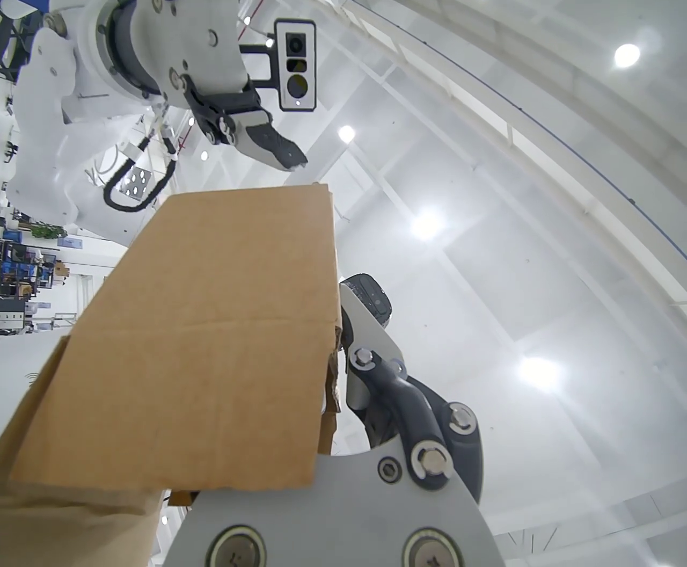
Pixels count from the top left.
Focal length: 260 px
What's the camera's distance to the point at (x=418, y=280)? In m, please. 6.73
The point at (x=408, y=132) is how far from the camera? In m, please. 6.94
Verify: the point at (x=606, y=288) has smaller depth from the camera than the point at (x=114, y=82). No.
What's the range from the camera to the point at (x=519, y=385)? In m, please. 5.51
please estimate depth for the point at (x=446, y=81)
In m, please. 5.34
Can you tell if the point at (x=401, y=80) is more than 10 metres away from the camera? No.
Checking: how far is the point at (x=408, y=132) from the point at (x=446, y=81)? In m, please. 1.66
